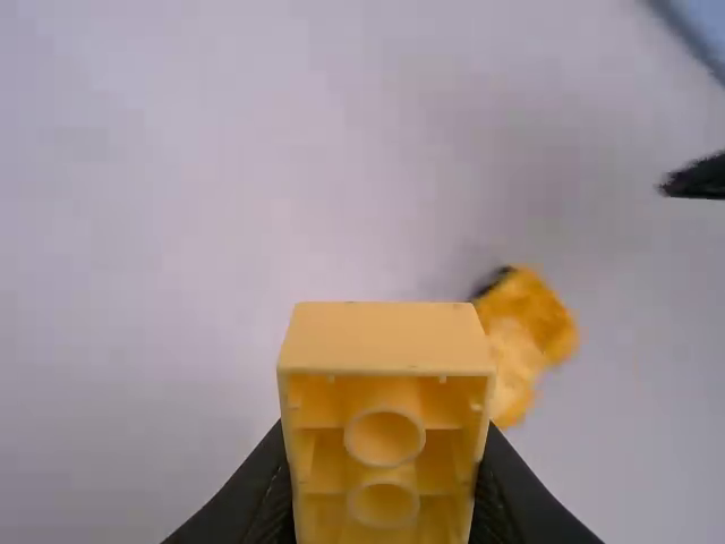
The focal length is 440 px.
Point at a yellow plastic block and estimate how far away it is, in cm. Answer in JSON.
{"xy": [386, 382], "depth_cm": 6.6}
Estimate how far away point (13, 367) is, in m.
0.189
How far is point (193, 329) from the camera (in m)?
0.215
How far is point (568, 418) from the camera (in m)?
0.267
